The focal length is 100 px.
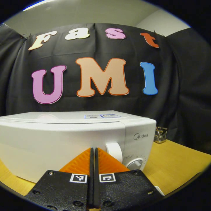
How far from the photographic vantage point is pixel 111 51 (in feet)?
1.941

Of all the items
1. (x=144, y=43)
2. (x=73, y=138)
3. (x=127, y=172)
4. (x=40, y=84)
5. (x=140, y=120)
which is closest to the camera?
(x=127, y=172)

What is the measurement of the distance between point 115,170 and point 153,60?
0.869 m

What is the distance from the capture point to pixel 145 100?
25.32 inches

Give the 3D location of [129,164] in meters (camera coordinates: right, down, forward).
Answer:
(0.055, 0.133, 0.152)

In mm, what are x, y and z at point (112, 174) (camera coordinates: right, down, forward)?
(9, 73, 66)

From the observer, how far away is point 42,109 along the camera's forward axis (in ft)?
1.820

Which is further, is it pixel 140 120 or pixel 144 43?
pixel 144 43

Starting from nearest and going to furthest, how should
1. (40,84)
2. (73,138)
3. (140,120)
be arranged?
(73,138) < (140,120) < (40,84)

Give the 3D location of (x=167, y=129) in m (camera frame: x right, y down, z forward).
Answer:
(0.385, 0.157, 0.469)

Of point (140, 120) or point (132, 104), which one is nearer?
point (140, 120)

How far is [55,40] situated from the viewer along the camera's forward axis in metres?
0.562

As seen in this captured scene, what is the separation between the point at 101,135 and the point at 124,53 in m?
0.699

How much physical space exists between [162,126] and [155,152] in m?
0.409

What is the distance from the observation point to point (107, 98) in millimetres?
590

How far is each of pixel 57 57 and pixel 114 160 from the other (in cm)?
75.4

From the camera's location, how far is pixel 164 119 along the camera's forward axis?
0.688 meters

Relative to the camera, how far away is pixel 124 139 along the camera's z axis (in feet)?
0.494

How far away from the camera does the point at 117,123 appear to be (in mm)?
158

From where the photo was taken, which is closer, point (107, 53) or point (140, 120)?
point (140, 120)

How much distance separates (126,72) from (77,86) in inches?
14.00

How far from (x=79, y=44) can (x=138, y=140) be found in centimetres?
79.0

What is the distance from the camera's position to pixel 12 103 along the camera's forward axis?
483 mm
